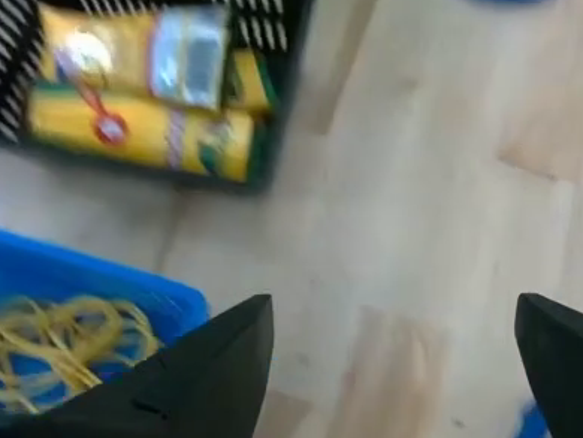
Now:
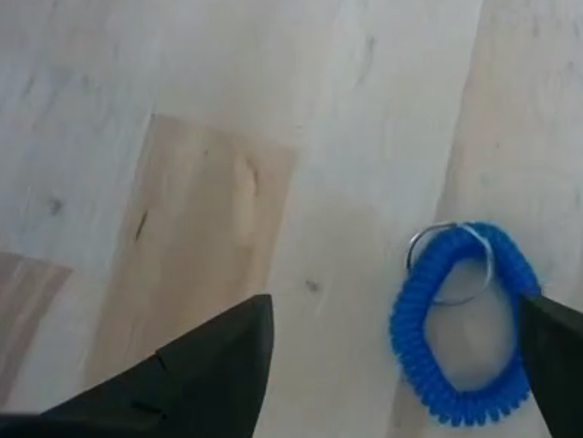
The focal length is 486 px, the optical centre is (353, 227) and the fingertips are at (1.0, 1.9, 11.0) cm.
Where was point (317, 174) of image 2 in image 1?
[463, 349]
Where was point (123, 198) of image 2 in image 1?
[344, 357]
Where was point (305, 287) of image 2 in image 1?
[455, 424]
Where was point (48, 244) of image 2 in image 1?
[299, 385]
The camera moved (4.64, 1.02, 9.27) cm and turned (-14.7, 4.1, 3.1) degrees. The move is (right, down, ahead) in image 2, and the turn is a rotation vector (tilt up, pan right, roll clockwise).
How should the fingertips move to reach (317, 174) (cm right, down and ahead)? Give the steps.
In image 1: (463, 349)
Lens distortion: small
Corrected for the turn = (463, 349) rotated by (14.7, -4.1, -3.1) degrees = (427, 216)
Disparity in x = 427 - 317 = 110 px
Pixels from centre = 427 - 353 = 74 px
Depth = (focal length * move right - pixels from centre * move ahead) / disparity = (486 * 4.64 - 74 * 9.27) / 110 = (2255.04 - 685.98) / 110 = 1569.06 / 110 = 14.3 cm
Right of the camera = (x - centre x) * depth / focal length = (317 - 353) * 14.3 / 486 = -1.1 cm
Down from the camera = (y - centre y) * depth / focal length = (174 - 227) * 14.3 / 486 = -1.6 cm
From the fingertips = (right, down, depth) - fingertips = (-1.1, -1.6, 14.3) - (1.0, 1.9, 11.0) = (-2.1, -3.5, 3.3) cm
Between the fingers? no
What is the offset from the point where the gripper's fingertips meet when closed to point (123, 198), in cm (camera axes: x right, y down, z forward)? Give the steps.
In image 1: (344, 357)
Lens distortion: small
Corrected for the turn = (344, 357) rotated by (14.7, -4.1, -3.1) degrees = (313, 231)
Disparity in x = 313 - 123 = 190 px
Pixels from centre = 313 - 353 = -40 px
Depth = (focal length * move right - pixels from centre * move ahead) / disparity = (486 * 4.64 - (-40) * 9.27) / 190 = (2255.04 - (-370.8)) / 190 = 2625.84 / 190 = 13.8 cm
Right of the camera = (x - centre x) * depth / focal length = (123 - 353) * 13.8 / 486 = -6.5 cm
Down from the camera = (y - centre y) * depth / focal length = (198 - 227) * 13.8 / 486 = -0.8 cm
From the fingertips = (right, down, depth) - fingertips = (-6.5, -0.8, 13.8) - (1.0, 1.9, 11.0) = (-7.5, -2.7, 2.8) cm
Between the fingers? no
